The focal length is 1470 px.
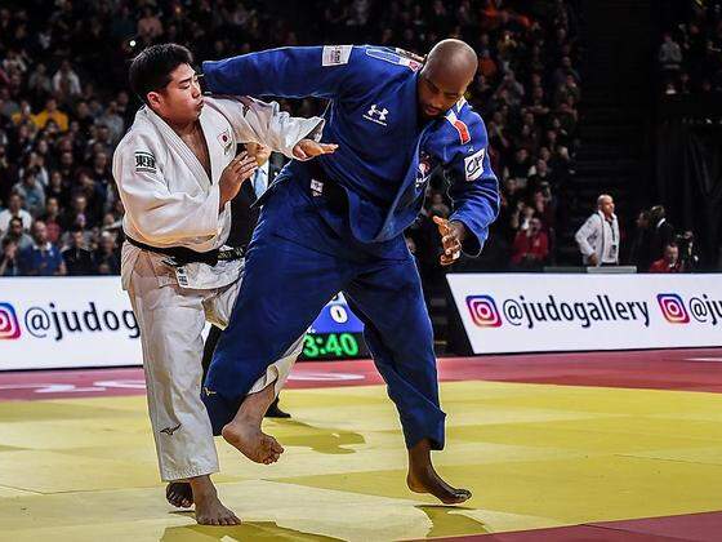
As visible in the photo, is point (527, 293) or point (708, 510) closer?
point (708, 510)

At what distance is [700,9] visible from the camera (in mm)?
27509

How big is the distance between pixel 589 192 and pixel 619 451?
17.9 m

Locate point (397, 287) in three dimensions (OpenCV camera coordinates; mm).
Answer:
(151, 66, 6070)

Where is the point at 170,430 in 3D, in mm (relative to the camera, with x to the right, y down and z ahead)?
(-729, 610, 5630)

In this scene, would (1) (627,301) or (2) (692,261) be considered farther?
(2) (692,261)

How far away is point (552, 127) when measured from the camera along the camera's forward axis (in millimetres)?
24757

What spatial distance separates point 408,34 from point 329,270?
20450 millimetres

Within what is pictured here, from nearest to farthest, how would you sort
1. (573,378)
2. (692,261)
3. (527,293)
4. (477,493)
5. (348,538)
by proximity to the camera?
(348,538), (477,493), (573,378), (527,293), (692,261)

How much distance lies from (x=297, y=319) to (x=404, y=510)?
0.91m

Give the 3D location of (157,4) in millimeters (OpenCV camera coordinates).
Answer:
(-3360, -4406, 24309)

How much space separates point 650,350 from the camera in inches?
698

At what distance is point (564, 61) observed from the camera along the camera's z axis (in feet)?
85.6

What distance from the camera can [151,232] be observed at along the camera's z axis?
5508mm

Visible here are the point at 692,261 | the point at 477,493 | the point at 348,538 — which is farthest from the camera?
the point at 692,261

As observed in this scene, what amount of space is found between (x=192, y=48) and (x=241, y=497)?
1785 centimetres

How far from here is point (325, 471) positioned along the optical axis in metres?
7.40

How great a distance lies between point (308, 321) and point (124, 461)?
7.44ft

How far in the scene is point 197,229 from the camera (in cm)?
552

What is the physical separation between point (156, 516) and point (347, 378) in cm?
821

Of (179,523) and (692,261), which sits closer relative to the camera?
(179,523)

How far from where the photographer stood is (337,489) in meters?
6.71

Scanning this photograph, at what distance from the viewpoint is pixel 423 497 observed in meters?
6.43
